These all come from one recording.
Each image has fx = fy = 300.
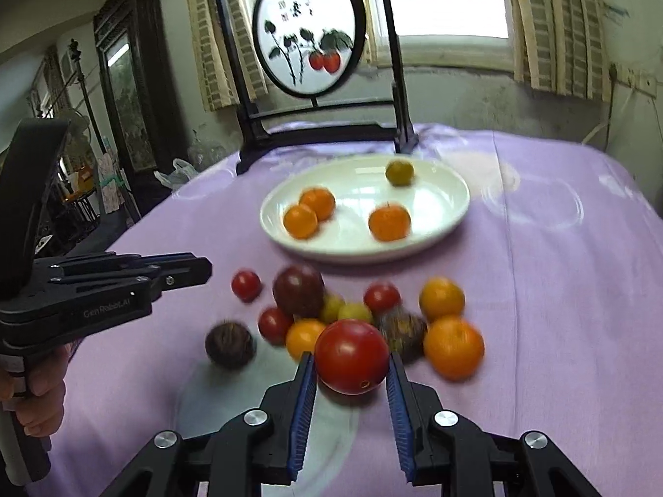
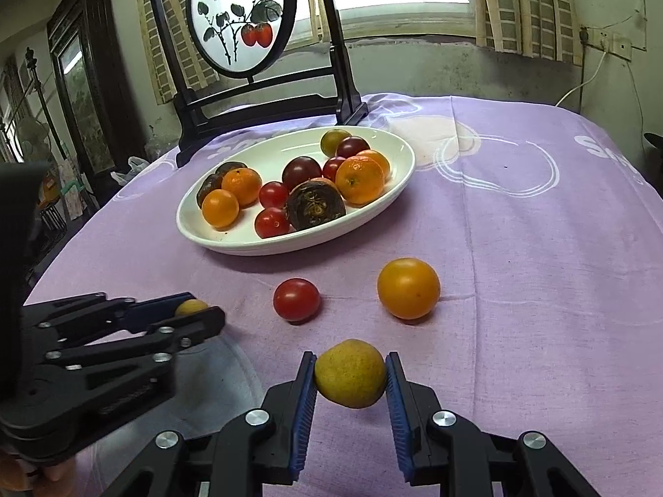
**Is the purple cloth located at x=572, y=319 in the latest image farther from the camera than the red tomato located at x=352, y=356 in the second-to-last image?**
yes

